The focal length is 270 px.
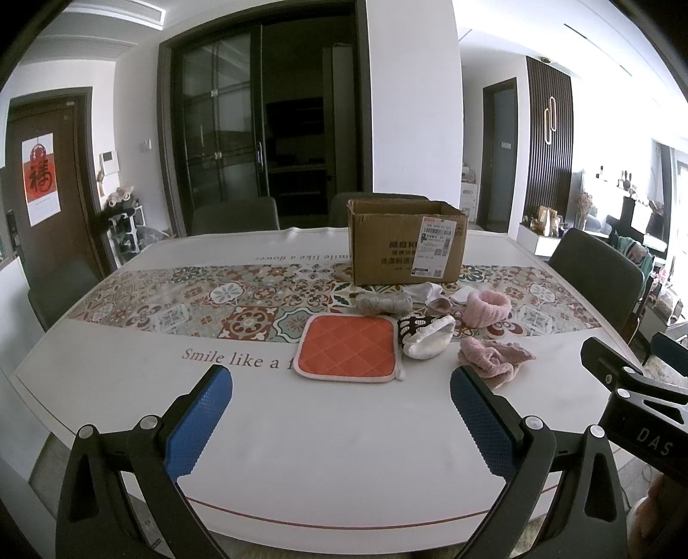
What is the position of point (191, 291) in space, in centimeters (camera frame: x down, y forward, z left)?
(-0.1, 55.4, 35.3)

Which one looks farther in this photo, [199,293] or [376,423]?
[199,293]

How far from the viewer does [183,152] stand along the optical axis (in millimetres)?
1561

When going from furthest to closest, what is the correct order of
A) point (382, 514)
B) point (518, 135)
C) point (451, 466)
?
point (518, 135)
point (451, 466)
point (382, 514)

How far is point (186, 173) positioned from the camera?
1649mm

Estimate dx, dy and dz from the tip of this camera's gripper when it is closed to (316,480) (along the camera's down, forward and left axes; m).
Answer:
(0.156, 0.088, 0.025)

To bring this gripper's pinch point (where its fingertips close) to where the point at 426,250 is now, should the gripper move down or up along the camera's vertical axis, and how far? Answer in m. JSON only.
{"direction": "up", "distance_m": 0.117}

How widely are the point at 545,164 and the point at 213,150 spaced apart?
314.8 centimetres

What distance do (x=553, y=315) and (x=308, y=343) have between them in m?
0.498

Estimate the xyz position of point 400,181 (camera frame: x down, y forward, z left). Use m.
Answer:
(-0.709, 1.555, -0.382)

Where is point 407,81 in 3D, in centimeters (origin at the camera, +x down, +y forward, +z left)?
(-130.2, 120.5, -40.9)

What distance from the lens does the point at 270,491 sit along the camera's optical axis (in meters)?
0.205

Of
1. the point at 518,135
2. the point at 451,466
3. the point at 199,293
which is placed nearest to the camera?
the point at 451,466

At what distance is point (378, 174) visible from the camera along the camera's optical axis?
154.5 cm

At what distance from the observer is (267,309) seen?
1.593 ft

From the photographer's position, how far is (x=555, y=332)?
37.8 centimetres

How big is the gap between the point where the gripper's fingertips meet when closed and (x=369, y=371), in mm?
229

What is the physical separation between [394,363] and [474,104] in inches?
164.28

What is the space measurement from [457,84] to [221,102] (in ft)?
5.329

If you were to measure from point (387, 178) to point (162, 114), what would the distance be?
69.32 inches

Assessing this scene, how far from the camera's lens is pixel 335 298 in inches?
20.13

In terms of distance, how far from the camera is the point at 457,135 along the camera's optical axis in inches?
53.58

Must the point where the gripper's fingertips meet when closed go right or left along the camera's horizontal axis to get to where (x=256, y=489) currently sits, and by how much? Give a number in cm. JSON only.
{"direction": "left", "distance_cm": 8.6}

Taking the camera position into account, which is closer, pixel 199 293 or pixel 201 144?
pixel 199 293

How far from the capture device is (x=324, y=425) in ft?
0.910

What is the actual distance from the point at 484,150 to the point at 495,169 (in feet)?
1.117
